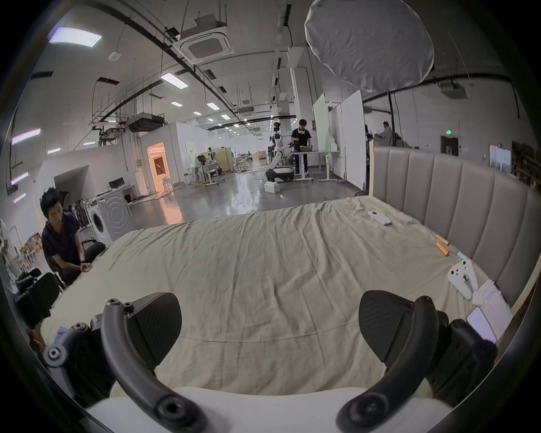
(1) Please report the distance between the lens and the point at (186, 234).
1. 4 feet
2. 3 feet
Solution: 2.
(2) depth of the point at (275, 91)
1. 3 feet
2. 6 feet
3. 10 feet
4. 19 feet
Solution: 4.
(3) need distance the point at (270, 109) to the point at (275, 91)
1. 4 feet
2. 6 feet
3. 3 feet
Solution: 3.
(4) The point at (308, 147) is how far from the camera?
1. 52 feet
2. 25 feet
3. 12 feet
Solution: 3.
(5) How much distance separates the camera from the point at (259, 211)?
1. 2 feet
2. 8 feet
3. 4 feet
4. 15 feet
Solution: 2.
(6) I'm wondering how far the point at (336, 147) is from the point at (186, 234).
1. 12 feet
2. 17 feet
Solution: 1.
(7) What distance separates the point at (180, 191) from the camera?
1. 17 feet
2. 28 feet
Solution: 1.
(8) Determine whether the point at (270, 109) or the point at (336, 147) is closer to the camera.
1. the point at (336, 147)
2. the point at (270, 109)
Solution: 1.
